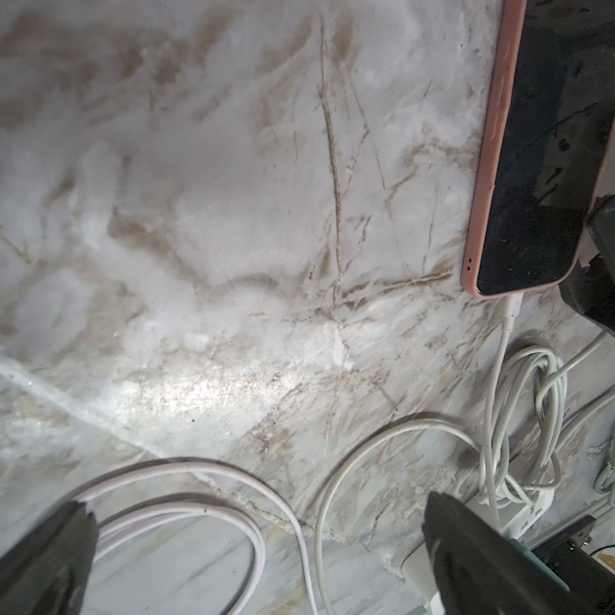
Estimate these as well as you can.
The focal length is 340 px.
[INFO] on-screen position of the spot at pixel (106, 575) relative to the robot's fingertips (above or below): Below.
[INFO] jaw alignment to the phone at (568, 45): Right 14.5 centimetres; up 12.2 centimetres.
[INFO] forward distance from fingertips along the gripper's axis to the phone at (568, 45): 13.6 centimetres.
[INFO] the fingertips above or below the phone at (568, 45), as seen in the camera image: Below.
